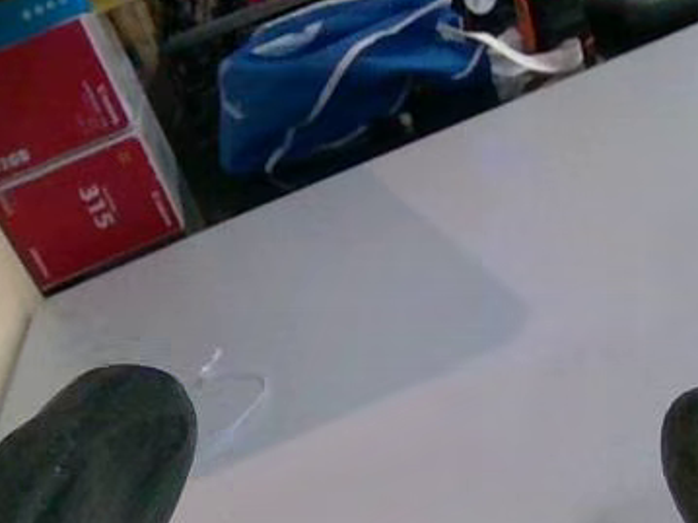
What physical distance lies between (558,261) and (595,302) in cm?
5.6

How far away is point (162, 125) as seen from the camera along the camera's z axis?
1082 mm

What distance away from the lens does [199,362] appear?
0.49m

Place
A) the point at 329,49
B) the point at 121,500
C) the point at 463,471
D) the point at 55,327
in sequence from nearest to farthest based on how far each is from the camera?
the point at 121,500 < the point at 463,471 < the point at 55,327 < the point at 329,49

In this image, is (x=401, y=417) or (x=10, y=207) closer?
(x=401, y=417)

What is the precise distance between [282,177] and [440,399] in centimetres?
53.9

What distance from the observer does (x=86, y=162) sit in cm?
75.0

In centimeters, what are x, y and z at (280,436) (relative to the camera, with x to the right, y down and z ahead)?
(-3.3, 8.5, 38.1)

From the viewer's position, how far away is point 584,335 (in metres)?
0.37

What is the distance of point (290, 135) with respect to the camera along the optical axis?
0.84 meters

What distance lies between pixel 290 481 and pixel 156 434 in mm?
267

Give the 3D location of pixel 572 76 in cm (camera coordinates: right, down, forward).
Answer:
(21.7, -17.7, 77.9)

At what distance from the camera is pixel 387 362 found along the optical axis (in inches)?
16.07

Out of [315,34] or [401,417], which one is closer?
[401,417]

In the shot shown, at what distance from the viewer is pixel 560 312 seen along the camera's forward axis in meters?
0.39

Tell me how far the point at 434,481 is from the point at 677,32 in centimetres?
64.4

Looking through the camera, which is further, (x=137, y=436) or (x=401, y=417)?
(x=401, y=417)

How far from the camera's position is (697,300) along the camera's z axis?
0.36 metres

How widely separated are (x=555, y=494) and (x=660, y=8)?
2.313 ft

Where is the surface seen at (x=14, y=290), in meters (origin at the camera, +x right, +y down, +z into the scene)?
(-0.295, 0.027, 0.705)

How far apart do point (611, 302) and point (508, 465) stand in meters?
0.12

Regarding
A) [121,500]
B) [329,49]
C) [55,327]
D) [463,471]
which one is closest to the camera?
[121,500]

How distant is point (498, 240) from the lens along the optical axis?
1.620ft
